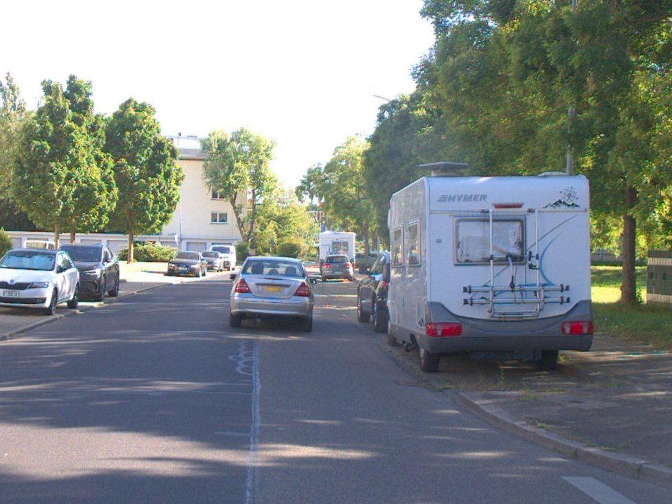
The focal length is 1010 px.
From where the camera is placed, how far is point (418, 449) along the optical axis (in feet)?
27.4

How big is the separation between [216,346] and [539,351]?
5.15m

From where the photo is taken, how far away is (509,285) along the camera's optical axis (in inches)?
523

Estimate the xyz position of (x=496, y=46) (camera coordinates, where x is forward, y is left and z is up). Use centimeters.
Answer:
(2478, -386, 475)

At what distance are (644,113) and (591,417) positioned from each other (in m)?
9.60

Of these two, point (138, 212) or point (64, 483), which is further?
point (138, 212)

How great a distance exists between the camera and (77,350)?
15.2 m

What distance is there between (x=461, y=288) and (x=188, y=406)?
502 centimetres

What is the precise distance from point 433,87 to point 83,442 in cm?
2046

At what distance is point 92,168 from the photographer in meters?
52.3

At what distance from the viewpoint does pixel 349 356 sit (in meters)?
15.8

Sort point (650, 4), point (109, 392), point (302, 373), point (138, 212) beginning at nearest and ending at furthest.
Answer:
point (109, 392)
point (302, 373)
point (650, 4)
point (138, 212)

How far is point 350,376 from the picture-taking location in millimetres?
13385

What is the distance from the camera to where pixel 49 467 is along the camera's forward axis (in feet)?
22.6

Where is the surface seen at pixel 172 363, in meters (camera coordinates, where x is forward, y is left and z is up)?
(13.25, 2.17, -1.41)

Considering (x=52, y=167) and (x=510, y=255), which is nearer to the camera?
(x=510, y=255)

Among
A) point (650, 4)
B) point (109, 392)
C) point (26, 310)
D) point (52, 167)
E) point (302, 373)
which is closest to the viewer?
point (109, 392)

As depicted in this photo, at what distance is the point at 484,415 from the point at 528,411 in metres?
0.66

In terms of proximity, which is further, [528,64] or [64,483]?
[528,64]

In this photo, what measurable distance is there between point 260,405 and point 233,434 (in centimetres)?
160

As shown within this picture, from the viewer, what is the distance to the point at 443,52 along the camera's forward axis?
1046 inches

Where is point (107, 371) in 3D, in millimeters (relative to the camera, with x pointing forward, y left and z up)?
(12481, 2867, -1428)

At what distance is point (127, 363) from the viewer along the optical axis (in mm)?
13240
